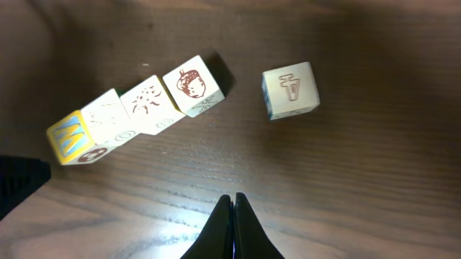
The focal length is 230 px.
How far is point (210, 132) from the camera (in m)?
0.18
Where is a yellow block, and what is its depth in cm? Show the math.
Location: (69, 137)
Opposite edges: (51, 146), (87, 128)
Size in pixels = √((87 - 51)² + (146 - 128)²) = 40 px
Actual size ≈ 2.9 cm
Distance = focal length × actual size / size in pixels = 230 × 2.9 / 40 = 16.7 cm
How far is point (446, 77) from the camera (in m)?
0.17
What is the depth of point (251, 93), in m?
0.18
